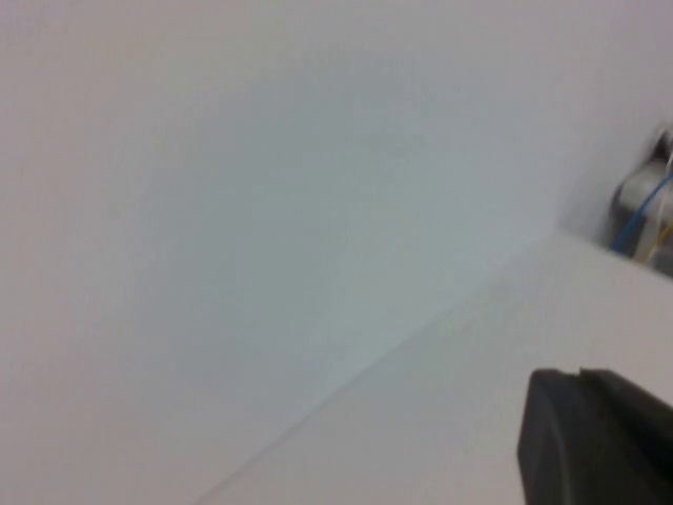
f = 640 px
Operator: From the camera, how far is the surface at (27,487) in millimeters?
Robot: Around 416 mm
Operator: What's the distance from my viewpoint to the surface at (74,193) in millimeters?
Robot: Around 346 mm
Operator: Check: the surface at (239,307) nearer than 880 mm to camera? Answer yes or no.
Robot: Yes
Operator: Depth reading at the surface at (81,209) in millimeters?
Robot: Around 354 mm
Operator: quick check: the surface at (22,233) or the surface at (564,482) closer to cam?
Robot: The surface at (564,482)
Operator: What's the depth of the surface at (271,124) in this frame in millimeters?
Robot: Around 430 mm
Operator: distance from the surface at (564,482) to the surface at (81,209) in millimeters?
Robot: Around 320 mm
